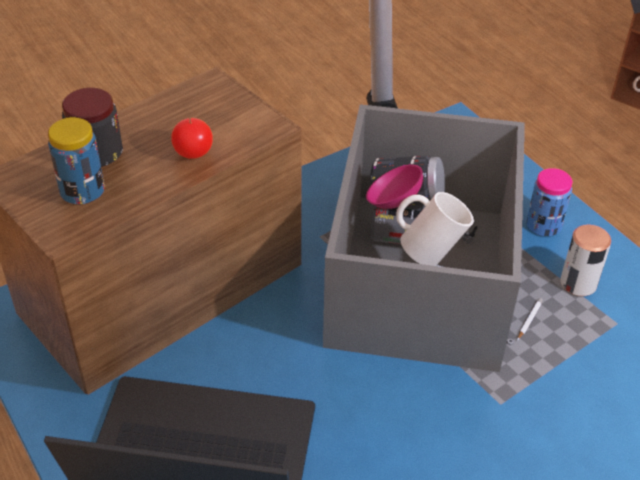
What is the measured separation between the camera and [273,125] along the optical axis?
5.204 ft

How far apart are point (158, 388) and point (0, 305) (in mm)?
355

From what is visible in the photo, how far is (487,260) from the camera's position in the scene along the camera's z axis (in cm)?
180.9

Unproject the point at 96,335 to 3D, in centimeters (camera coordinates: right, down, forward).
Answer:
(-34.8, 14.9, 151.5)

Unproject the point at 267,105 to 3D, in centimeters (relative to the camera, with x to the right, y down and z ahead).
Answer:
(-8.8, -22.4, 162.4)

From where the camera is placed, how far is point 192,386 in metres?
1.583

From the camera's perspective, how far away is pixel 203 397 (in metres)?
1.568

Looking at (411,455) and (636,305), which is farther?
(636,305)

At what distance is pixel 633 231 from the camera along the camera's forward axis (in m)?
3.089

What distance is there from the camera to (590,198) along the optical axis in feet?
10.494

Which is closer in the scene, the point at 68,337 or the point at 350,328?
the point at 68,337

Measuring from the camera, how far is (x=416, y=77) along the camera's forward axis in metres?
3.674

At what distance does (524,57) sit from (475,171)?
2.088 meters

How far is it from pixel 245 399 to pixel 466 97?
226.5 cm

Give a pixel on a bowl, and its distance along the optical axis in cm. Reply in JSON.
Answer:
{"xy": [395, 186], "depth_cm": 171.2}

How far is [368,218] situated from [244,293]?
31.0 cm

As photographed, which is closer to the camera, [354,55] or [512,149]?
[512,149]

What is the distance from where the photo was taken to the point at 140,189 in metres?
1.470
